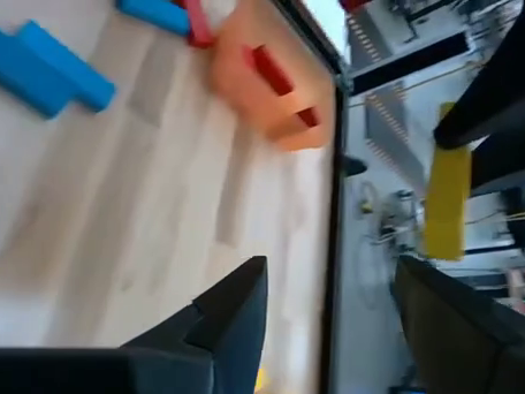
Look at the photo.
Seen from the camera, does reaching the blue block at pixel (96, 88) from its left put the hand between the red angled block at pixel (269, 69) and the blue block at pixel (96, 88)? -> No
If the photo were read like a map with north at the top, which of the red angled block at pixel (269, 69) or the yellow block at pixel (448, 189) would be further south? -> The yellow block
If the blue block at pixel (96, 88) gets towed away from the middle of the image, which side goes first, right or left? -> Left
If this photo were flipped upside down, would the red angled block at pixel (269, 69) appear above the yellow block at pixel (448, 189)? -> No
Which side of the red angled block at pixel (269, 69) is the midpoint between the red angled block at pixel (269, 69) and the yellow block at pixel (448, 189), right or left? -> Right
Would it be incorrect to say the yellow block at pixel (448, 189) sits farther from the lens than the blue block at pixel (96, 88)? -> Yes
